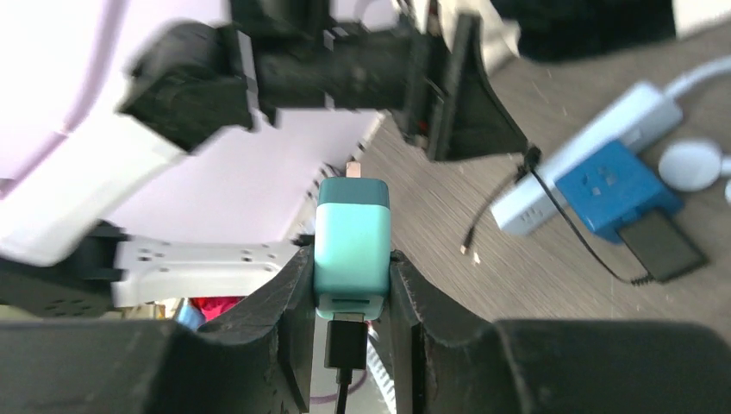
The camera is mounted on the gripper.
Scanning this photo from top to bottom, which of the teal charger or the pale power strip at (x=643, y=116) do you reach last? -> the teal charger
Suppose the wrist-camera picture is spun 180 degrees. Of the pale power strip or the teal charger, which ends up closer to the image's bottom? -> the pale power strip
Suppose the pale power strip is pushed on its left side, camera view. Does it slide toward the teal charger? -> no
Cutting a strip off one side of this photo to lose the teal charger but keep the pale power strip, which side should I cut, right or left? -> left
